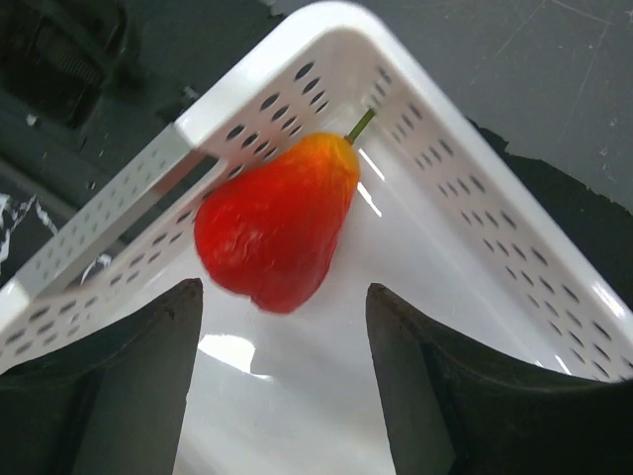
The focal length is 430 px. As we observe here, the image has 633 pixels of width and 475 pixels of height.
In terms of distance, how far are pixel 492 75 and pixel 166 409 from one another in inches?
7.58

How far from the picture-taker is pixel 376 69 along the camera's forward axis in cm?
14.0

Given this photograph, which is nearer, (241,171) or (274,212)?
(274,212)

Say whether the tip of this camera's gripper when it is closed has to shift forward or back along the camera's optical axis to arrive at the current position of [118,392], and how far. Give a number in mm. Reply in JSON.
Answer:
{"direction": "back", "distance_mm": 73}

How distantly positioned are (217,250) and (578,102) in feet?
0.567

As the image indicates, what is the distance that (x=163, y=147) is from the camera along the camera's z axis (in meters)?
0.132

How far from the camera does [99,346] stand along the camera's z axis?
85mm

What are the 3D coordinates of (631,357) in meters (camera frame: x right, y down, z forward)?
(0.094, 0.036, 0.133)

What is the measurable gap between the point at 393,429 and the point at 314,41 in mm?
112

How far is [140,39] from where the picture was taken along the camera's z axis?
0.710ft

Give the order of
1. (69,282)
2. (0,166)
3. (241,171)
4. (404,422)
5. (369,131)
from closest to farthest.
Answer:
(404,422)
(69,282)
(241,171)
(369,131)
(0,166)

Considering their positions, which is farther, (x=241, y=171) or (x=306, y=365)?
(x=306, y=365)

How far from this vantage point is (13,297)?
0.139m

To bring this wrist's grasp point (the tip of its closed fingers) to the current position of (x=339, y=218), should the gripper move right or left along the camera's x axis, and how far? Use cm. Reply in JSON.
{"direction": "right", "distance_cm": 2.1}

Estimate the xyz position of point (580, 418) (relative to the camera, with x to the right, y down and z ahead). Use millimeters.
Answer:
(28, 19, 47)

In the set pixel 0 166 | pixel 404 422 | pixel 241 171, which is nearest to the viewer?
pixel 404 422

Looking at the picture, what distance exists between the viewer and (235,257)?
158 millimetres

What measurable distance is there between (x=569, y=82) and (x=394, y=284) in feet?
0.394

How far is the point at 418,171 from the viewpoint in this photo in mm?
191

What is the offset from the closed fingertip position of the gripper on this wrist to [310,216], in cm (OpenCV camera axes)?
(0.9, -2.7, 1.6)

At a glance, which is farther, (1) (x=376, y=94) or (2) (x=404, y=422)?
(1) (x=376, y=94)

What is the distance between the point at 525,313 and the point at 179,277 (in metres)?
0.168

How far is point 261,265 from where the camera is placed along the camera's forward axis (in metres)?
0.160

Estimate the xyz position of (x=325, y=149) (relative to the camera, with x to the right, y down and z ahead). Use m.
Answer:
(0.003, -0.035, 0.171)

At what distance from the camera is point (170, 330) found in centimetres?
11.0

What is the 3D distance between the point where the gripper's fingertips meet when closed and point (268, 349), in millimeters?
79

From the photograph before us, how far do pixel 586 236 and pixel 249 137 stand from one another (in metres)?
0.159
